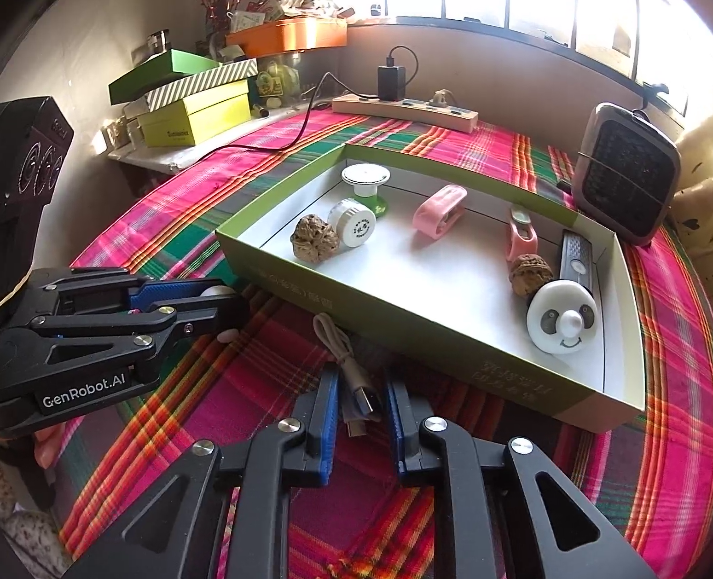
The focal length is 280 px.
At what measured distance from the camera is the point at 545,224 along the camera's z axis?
7.01 inches

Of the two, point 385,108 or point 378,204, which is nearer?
point 378,204

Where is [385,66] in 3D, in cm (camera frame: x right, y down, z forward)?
(4.8, -38.2, 37.4)

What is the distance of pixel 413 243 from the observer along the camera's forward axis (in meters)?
0.184

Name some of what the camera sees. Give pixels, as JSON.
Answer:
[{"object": "coiled beige cable", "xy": [351, 364]}]

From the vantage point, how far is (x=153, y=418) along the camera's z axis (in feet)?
0.358

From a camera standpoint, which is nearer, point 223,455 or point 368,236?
point 223,455

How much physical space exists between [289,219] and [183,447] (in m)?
0.165

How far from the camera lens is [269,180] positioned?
262 mm

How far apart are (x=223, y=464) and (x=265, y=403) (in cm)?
5.9

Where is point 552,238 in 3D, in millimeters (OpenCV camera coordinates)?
(153, -42, 181)

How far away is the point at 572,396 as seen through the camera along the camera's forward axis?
0.084 m

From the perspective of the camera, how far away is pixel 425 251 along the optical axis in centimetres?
17.9

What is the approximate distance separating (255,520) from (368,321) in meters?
0.092

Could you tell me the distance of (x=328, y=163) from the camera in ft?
0.706

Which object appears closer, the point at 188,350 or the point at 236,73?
the point at 188,350

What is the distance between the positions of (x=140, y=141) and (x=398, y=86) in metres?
0.701

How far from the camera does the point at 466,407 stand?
4.50 inches
